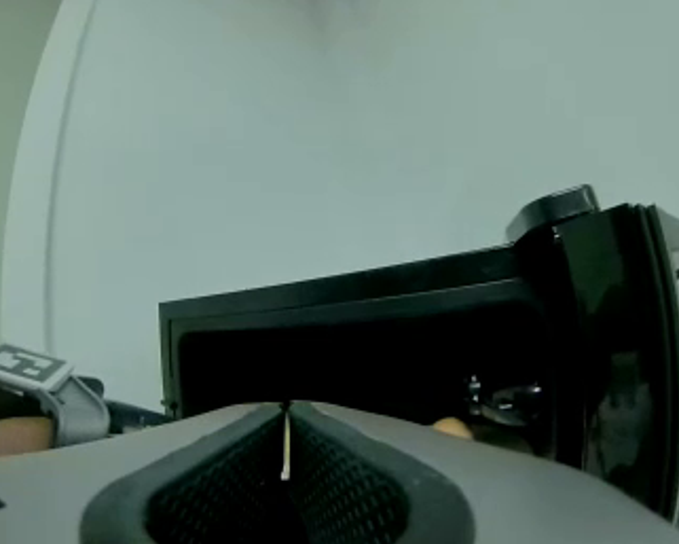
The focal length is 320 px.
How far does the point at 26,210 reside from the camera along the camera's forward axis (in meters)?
0.483

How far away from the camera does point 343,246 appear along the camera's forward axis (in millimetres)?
1014

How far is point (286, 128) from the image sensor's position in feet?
3.141

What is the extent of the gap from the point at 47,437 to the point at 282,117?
102.8 cm

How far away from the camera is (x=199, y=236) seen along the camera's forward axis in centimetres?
73.4

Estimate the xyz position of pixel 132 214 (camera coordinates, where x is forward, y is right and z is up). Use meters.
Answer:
(0.639, -0.480, 0.129)

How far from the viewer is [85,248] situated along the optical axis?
565mm

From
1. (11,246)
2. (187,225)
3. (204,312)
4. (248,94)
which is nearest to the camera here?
(204,312)

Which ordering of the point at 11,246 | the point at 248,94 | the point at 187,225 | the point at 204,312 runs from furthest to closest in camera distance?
the point at 248,94
the point at 187,225
the point at 11,246
the point at 204,312

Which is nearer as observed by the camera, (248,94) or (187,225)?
(187,225)

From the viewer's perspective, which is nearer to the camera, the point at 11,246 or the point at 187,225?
the point at 11,246

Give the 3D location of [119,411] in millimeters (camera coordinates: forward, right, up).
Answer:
(176, -144, -98)

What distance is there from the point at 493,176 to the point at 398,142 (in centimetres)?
33.4

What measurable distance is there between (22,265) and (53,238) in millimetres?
91

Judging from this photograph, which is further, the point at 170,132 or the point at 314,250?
the point at 314,250

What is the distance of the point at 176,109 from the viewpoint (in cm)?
73.7

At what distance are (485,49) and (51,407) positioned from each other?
1.097 m

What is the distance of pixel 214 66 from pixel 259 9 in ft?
1.377

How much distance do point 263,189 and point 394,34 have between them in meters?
0.734

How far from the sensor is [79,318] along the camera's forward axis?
540mm

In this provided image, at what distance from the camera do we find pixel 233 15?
0.902 metres

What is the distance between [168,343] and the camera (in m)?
0.309

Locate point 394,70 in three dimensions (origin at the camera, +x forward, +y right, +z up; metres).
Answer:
(0.975, 0.205, 0.681)
